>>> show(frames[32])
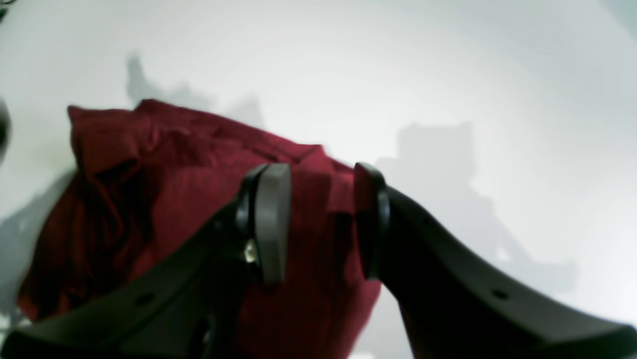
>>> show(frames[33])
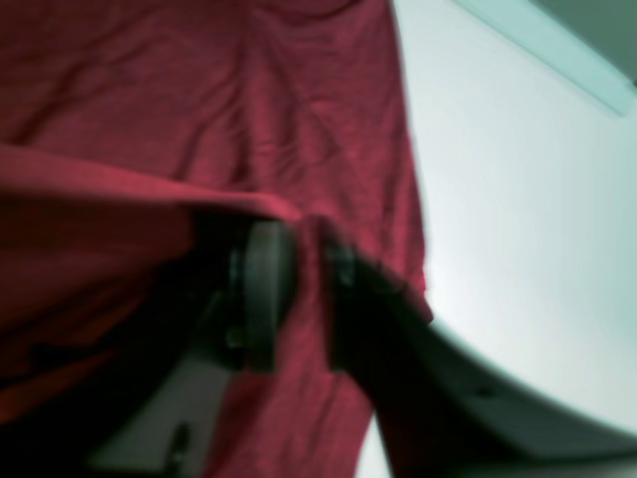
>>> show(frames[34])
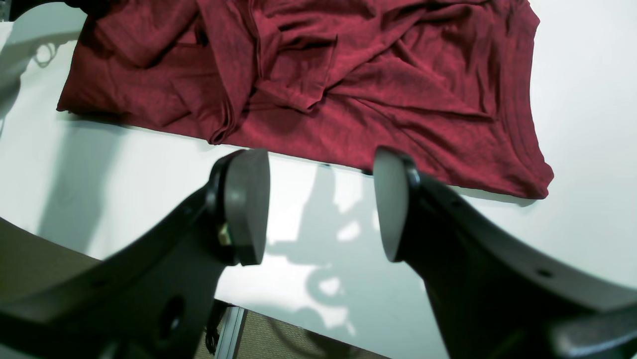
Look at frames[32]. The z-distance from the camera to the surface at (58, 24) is twenty-nine centimetres.
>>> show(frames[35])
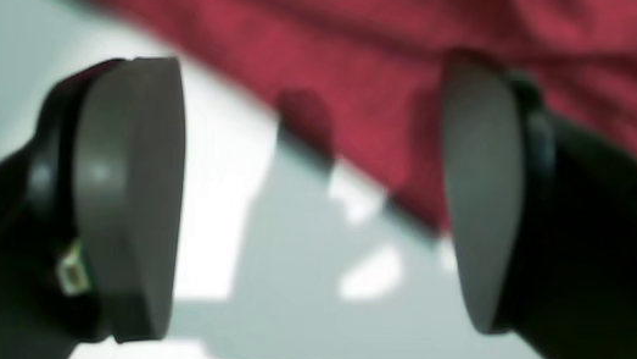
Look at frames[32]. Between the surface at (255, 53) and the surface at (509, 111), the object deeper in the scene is the surface at (255, 53).
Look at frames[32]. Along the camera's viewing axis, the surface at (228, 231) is eight centimetres out.
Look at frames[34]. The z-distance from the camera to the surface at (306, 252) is twenty-eight centimetres.
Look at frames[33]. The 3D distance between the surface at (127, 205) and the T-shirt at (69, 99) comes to seven centimetres.
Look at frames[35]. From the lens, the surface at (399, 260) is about twenty-four centimetres away.
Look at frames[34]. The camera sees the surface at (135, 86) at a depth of twenty-nine centimetres.
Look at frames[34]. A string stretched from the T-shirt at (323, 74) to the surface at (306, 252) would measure eighteen centimetres.
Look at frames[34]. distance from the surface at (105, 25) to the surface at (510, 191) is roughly forty-seven centimetres
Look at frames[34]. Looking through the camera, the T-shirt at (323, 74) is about twenty-nine centimetres away.
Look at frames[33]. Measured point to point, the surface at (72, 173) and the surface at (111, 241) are three centimetres apart.
